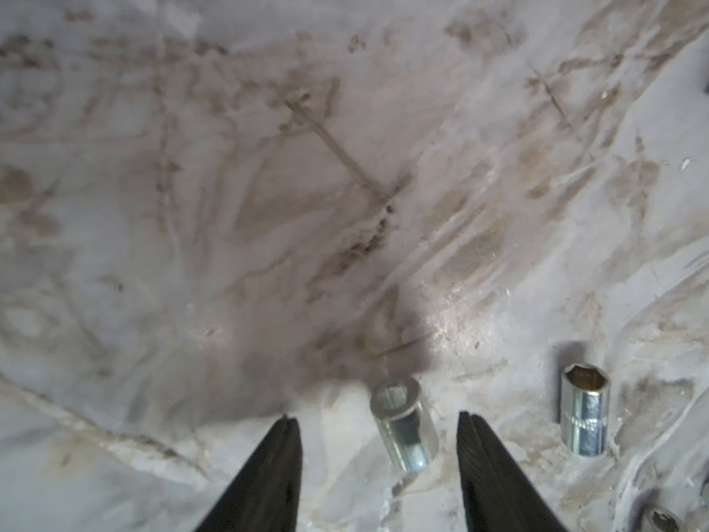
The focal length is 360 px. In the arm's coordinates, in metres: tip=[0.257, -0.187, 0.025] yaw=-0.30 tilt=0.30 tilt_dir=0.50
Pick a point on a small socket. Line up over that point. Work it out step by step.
Small socket: pixel (404, 425)
Spot straight below the gripper: (379, 426)
Error right in the picture ≈ 0.006 m
Error up in the picture ≈ 0.001 m
Picture right, in the arm's axes = (cos(yaw), sin(yaw)) = (cos(-0.30), sin(-0.30)) = (0.955, -0.296)
Picture up, in the arm's axes = (-sin(yaw), cos(yaw)) = (0.296, 0.955)
Move = error right * picture right + error up * picture up = 0.006 * (0.955, -0.296) + 0.001 * (0.296, 0.955) = (0.006, -0.001) m
Goal = tip + move = (0.257, -0.187) + (0.006, -0.001) = (0.263, -0.188) m
Length of the move = sqrt(0.006^2 + (-0.001)^2) = 0.006 m
Lined up already (within 0.02 m)? 0.006 < 0.02, so yes
